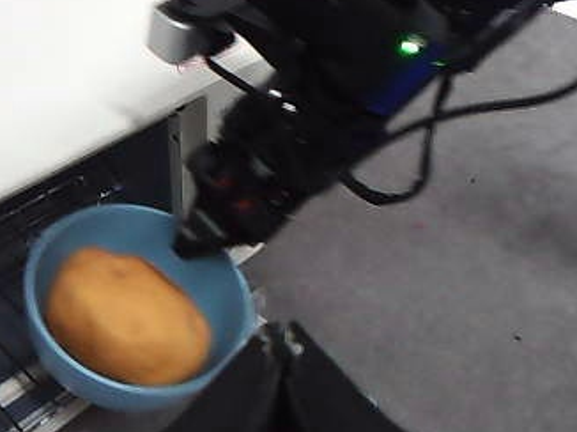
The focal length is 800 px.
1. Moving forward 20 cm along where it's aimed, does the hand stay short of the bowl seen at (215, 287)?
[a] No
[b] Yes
[b]
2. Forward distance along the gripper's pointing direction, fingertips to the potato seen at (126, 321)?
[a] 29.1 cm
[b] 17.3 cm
[a]
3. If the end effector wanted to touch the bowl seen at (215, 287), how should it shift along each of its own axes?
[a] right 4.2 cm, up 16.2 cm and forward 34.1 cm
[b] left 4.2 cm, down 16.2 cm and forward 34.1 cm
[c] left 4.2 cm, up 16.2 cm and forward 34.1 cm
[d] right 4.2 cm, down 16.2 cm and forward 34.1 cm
[b]
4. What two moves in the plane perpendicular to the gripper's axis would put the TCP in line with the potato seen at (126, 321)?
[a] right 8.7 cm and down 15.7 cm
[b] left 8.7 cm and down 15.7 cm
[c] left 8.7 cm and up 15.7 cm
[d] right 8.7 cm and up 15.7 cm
[b]
